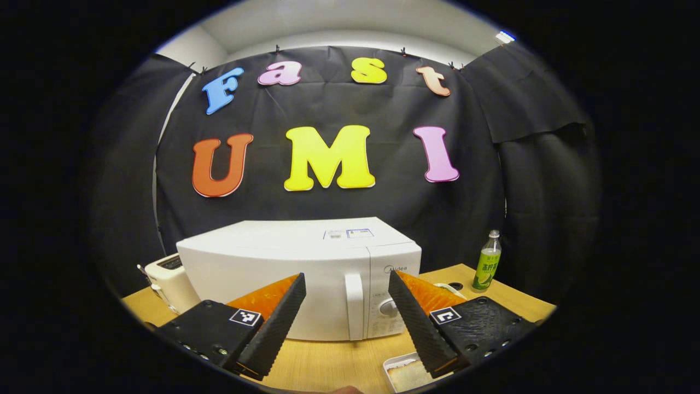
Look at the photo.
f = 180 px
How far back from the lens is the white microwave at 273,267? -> 191 mm
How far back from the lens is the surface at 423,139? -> 649 mm
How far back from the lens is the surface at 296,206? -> 613 mm
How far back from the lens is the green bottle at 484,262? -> 313 mm
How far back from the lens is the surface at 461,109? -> 683 mm
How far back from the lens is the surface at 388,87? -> 667 mm
